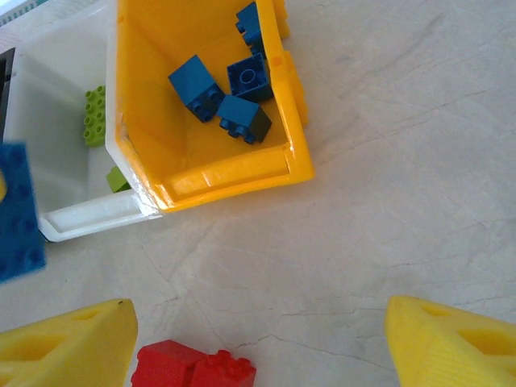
Input: To swap the places of the green lego seen at [93, 135] and the red lego seen at [219, 370], which way in the image must the green lego seen at [93, 135] move, left or right?
Output: Right.
Input: Shifting my gaze from the red lego seen at [219, 370] to the green lego seen at [93, 135] in this shot, do my eyes move left or right?
Output: Left.
Input: If objects in the photo were listed from top to bottom, which of the green lego seen at [93, 135] or the red lego seen at [219, 370] would come later?
Output: The red lego.
Input: Which direction should the red lego seen at [219, 370] be pushed, away from the camera or toward the camera, so it ends up the same distance from the lens as the green lego seen at [93, 135]?
Output: Away from the camera.
